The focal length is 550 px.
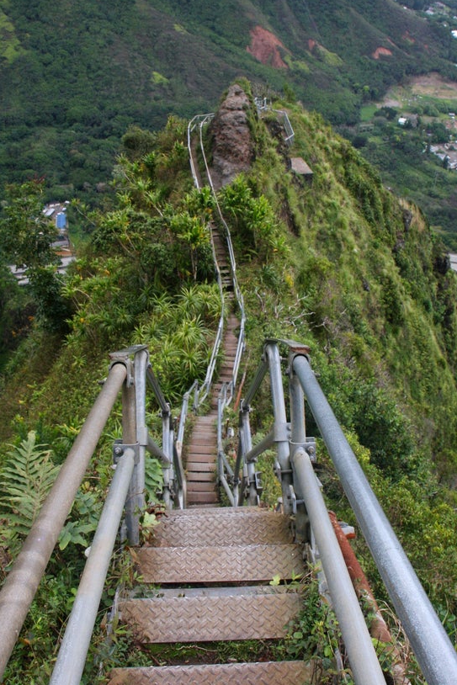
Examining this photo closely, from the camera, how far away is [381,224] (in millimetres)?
24254

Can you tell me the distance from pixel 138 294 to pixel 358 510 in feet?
38.2

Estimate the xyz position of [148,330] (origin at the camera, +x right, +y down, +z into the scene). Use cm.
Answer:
(-157, -25, 1099)

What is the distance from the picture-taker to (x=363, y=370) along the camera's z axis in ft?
44.7

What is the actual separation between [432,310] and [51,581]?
26.1 m

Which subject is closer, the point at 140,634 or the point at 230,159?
the point at 140,634

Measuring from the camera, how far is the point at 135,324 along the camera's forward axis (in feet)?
39.8

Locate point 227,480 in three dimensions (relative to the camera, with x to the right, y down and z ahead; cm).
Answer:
(-1, 188, 763)

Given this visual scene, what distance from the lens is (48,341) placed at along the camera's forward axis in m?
16.1

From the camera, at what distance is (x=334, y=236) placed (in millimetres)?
19077

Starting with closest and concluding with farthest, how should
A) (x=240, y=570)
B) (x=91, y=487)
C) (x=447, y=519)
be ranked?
(x=240, y=570) < (x=91, y=487) < (x=447, y=519)

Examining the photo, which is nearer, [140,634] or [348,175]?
[140,634]

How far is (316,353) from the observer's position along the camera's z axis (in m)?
10.9

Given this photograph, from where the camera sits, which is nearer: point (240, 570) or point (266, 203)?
point (240, 570)

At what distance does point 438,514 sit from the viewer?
7.32 meters

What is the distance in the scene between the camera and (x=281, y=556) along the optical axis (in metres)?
3.17

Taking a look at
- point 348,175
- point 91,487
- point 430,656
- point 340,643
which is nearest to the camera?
point 430,656

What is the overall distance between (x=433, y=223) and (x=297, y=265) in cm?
6533

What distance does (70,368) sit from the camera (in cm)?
1224

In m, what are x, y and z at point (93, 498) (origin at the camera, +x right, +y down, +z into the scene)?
(-0.87, 1.01, 3.68)

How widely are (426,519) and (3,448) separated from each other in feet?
18.7

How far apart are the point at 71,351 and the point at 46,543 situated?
38.5 feet

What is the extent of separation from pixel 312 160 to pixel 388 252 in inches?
199
